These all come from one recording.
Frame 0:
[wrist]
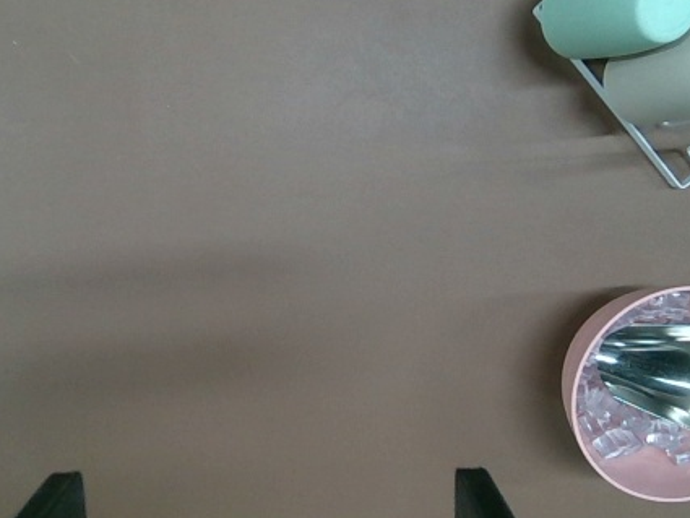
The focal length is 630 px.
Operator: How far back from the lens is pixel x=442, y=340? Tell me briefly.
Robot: Close to 63.3 centimeters.
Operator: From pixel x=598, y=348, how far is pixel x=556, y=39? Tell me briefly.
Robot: 28.7 centimeters or so.
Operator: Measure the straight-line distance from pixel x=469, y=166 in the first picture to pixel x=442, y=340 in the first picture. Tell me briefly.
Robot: ~17.3 centimeters
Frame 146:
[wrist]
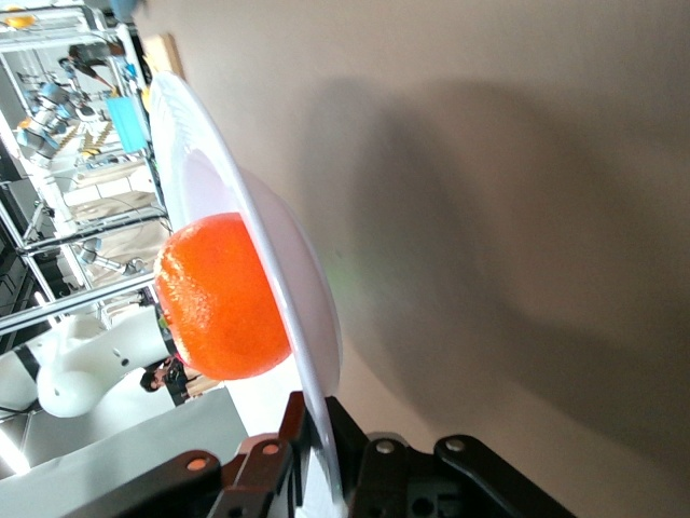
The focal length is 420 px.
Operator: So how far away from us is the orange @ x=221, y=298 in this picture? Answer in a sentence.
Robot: It's roughly 15.3 centimeters from the lens.
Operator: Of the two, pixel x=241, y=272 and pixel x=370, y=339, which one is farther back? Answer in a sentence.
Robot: I think pixel x=370, y=339.
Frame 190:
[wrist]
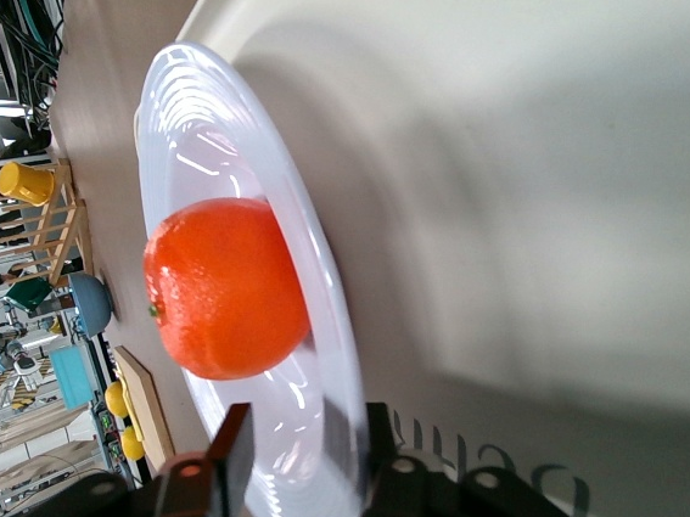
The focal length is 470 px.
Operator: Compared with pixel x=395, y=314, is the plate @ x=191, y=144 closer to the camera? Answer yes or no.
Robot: no
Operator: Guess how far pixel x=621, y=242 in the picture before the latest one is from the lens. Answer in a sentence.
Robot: Its depth is about 12.1 centimeters.
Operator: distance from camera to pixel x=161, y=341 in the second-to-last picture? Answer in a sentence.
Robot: The depth is 81.2 centimeters.
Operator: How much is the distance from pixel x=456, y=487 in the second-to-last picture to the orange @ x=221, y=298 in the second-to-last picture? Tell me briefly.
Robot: roughly 9.9 centimeters
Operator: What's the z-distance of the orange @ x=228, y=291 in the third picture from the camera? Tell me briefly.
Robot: About 16.1 centimeters.
